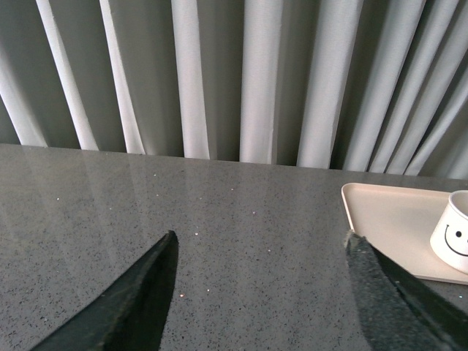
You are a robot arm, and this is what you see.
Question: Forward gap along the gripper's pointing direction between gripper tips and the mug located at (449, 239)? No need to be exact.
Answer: 23 cm

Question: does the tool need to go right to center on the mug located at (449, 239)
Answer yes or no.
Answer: Yes

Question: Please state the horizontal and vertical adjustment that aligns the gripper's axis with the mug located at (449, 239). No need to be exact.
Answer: Right: 30 cm, then down: 21 cm

